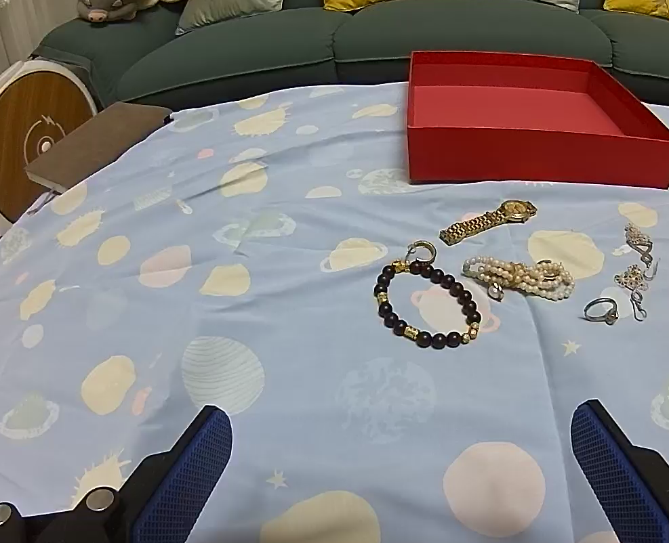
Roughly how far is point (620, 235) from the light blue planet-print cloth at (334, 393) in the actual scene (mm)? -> Approximately 228 mm.
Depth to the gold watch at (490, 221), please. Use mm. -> Approximately 281 mm.
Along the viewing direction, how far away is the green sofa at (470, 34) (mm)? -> Approximately 849 mm.
